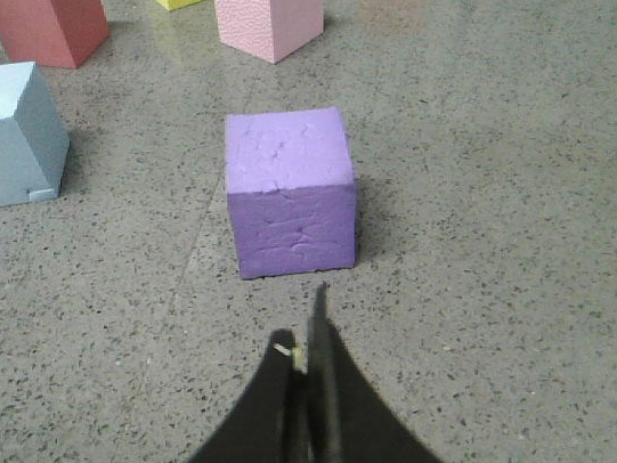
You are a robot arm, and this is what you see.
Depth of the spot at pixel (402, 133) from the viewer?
Looks like 14.3 inches.
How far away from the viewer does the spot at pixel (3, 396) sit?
Approximately 9.7 inches.
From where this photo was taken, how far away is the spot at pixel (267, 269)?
11.1 inches, roughly.
